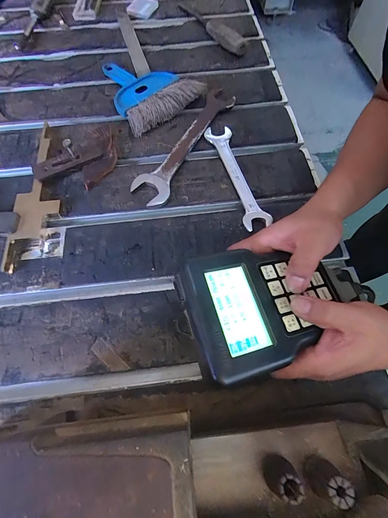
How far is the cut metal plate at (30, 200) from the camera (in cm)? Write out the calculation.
Edges: (47, 125), (9, 274)
Actual size across the line of sight ≈ 21.4 cm
Size in pixels = √((47 − 9)² + (274 − 125)²) = 154 px
Focal length ≈ 260 px
Depth = focal length × actual size / size in pixels = 260 × 21.4 / 154 = 36.1 cm
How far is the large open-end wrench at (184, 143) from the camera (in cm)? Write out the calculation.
Edges: (235, 100), (146, 204)
Actual size across the line of sight ≈ 21.0 cm
Size in pixels = √((235 − 146)² + (204 − 100)²) = 137 px
Depth = focal length × actual size / size in pixels = 260 × 21.0 / 137 = 39.9 cm
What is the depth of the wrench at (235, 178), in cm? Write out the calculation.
Edges: (204, 132), (252, 231)
Actual size across the line of sight ≈ 15.6 cm
Size in pixels = √((252 − 204)² + (231 − 132)²) = 110 px
Depth = focal length × actual size / size in pixels = 260 × 15.6 / 110 = 36.9 cm
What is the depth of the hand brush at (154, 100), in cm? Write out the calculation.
Edges: (115, 94), (205, 93)
Actual size across the line of sight ≈ 15.4 cm
Size in pixels = √((205 − 115)² + (94 − 93)²) = 90 px
Depth = focal length × actual size / size in pixels = 260 × 15.4 / 90 = 44.5 cm
